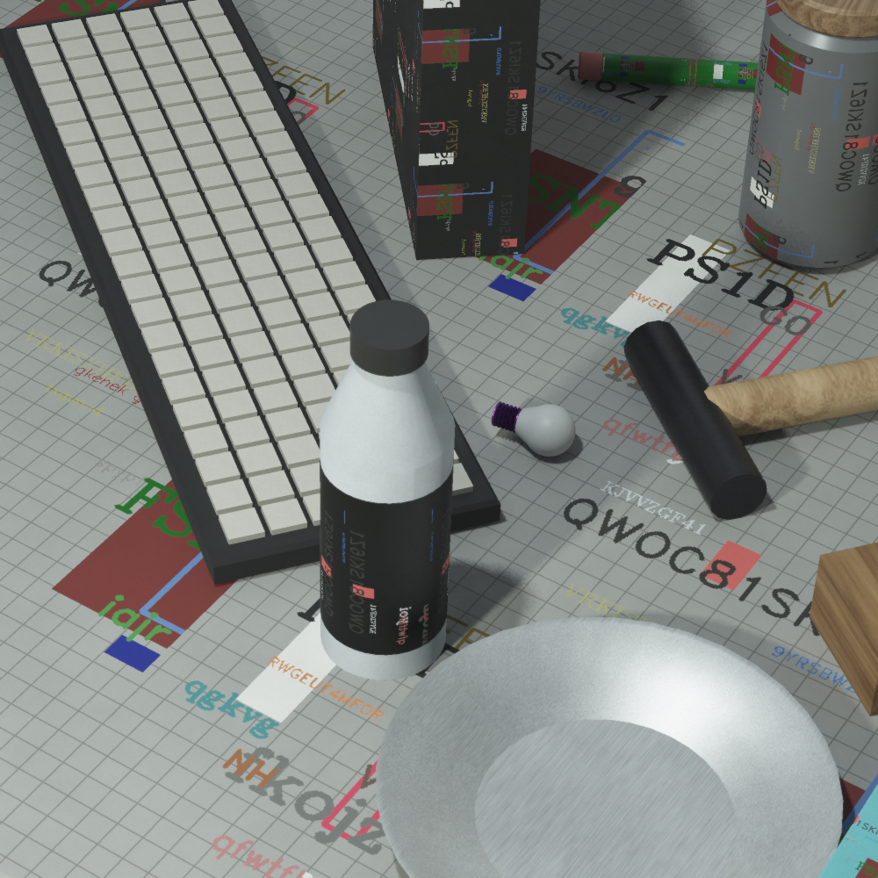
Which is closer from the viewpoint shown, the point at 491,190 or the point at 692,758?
the point at 692,758

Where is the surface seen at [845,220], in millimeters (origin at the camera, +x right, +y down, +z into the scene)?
(197, -106, 1257)

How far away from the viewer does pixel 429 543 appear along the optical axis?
40.35 inches

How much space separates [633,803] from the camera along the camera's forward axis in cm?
101.7

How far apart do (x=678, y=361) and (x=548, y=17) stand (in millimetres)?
333

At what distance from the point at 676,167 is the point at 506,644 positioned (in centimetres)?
37.9

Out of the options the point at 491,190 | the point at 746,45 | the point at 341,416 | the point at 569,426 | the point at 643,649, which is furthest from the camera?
the point at 746,45

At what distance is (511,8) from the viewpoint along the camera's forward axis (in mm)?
1188

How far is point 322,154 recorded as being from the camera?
1.343 m

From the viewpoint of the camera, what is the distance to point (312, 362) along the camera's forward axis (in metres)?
1.192

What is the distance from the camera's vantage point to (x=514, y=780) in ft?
3.360

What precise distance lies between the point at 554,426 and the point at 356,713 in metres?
0.179

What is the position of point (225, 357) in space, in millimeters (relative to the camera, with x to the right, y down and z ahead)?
(-99, -37, 1193)

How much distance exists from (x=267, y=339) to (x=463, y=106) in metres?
0.144

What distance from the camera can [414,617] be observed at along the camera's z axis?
41.25 inches

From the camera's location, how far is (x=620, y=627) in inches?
41.85

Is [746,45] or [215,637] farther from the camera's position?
[746,45]
